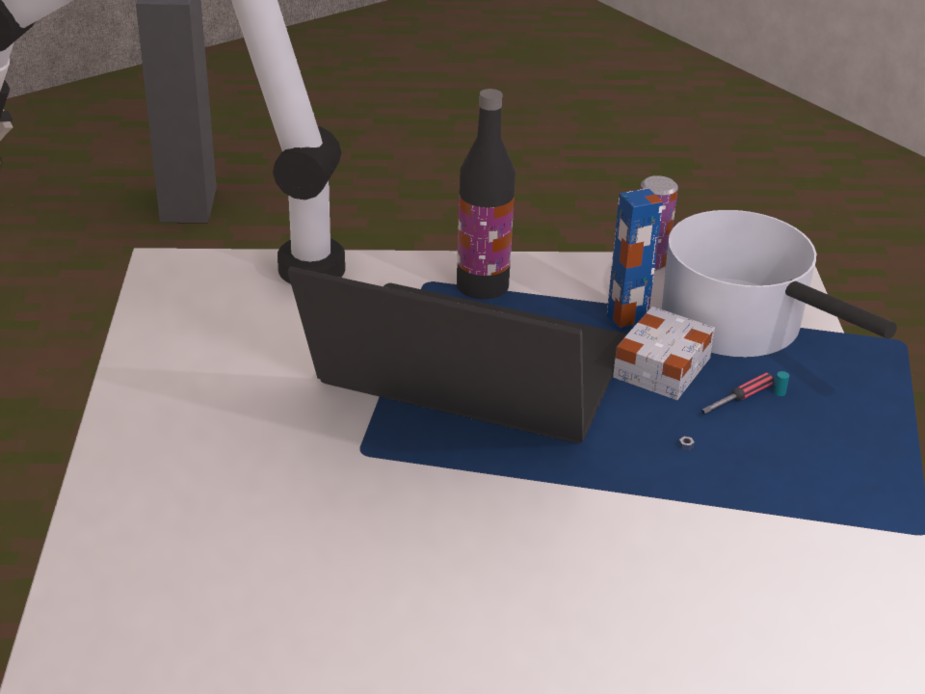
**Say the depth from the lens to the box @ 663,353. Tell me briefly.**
Approximately 183 centimeters.

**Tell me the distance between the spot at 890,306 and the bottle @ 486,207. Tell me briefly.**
About 204 centimeters apart.

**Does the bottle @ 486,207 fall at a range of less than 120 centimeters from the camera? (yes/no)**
no

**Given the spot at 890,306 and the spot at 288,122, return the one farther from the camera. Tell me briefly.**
Probably the spot at 890,306.

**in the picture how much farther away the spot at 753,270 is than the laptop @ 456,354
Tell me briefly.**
by 37 centimeters

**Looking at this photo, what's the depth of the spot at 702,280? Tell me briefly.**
It's roughly 187 centimeters from the lens.

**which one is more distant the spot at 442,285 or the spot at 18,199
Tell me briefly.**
I'd go with the spot at 18,199.

